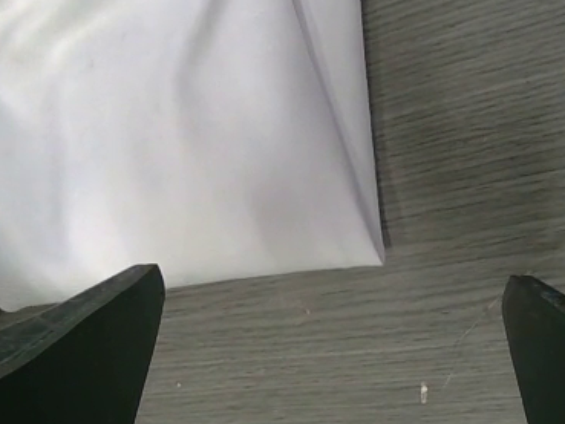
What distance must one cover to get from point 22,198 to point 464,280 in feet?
0.599

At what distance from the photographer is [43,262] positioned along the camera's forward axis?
257 millimetres

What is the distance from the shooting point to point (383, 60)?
20.3 centimetres

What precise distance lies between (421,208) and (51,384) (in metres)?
0.143

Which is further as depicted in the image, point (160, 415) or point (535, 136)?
point (160, 415)

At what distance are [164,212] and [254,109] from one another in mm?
53

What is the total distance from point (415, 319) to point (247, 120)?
9.5 cm

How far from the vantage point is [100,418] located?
0.116 metres

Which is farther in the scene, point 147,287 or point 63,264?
point 63,264

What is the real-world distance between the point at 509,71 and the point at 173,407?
7.89 inches

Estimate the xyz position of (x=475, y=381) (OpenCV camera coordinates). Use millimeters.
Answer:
(71, 62, 214)

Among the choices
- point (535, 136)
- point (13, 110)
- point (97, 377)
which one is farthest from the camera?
point (13, 110)

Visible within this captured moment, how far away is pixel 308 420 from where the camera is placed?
247 mm

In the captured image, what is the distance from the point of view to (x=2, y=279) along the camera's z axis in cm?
27.1

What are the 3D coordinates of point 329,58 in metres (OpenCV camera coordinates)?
(0.017, -0.054, 0.209)

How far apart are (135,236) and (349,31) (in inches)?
4.40

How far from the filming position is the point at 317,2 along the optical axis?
8.12 inches

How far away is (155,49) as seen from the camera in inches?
8.42

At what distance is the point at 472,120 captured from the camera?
0.195 meters

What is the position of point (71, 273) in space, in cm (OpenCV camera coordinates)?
(-8.5, 2.5, 25.2)

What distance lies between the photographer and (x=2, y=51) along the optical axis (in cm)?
24.5

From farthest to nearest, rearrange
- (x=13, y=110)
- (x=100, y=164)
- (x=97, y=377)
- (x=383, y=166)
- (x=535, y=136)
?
1. (x=13, y=110)
2. (x=100, y=164)
3. (x=383, y=166)
4. (x=535, y=136)
5. (x=97, y=377)

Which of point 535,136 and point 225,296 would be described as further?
point 225,296
